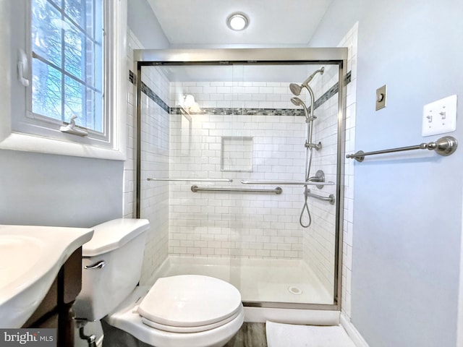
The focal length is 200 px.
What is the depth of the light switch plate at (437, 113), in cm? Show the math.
Opposite edges: (456, 95), (422, 136)
Actual span ≈ 19.9 cm
Span in the image = √((456 − 422)² + (136 − 95)²) = 53 px
Depth = focal length × actual span / span in the image = 200 × 19.9 / 53 = 75.1 cm
